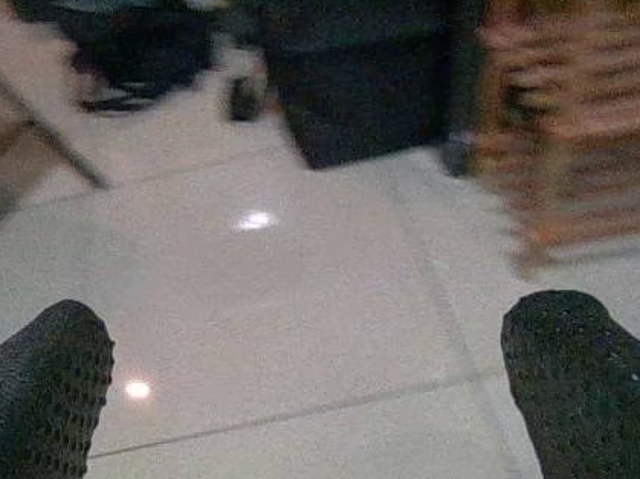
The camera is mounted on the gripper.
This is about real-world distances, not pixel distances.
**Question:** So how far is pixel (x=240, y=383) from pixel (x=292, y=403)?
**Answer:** 7.6cm

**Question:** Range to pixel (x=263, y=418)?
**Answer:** 78.3cm

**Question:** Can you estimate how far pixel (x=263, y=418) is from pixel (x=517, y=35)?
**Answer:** 57.9cm

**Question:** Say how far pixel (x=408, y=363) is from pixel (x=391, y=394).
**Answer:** 5.0cm

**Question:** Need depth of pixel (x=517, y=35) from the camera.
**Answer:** 82.0cm

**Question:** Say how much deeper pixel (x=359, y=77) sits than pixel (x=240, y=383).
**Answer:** 13.4cm

